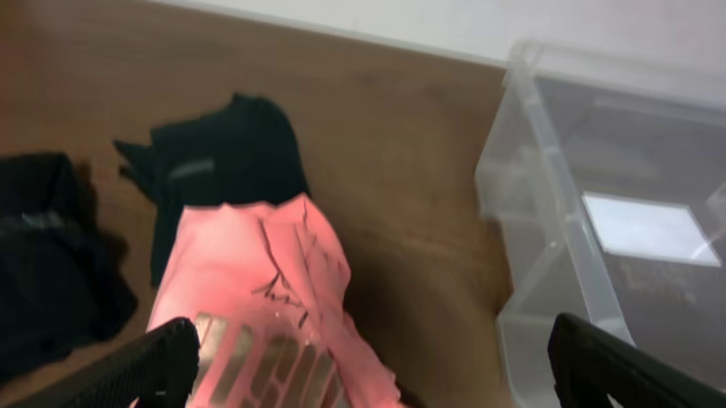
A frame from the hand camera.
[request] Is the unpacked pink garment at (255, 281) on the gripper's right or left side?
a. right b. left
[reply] b.
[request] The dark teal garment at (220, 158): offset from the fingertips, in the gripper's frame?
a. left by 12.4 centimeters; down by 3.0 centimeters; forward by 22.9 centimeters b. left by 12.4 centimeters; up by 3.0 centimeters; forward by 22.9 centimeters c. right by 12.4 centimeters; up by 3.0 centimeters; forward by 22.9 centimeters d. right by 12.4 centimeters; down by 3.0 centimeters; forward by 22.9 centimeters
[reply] a.
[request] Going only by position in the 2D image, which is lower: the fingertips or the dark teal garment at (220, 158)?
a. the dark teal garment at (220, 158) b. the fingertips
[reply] b.
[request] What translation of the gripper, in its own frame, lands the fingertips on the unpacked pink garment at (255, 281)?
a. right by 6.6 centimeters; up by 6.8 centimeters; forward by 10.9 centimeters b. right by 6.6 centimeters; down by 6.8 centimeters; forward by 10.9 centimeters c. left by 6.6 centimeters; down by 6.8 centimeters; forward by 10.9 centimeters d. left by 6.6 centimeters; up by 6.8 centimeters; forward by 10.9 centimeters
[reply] c.
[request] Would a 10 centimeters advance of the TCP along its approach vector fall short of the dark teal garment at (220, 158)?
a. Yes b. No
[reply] a.
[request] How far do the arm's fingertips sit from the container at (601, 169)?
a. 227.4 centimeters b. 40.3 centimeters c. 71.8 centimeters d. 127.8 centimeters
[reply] b.
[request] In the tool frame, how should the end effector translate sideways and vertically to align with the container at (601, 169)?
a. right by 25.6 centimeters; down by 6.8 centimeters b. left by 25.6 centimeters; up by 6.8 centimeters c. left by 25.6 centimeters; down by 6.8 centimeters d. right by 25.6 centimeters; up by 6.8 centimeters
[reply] a.
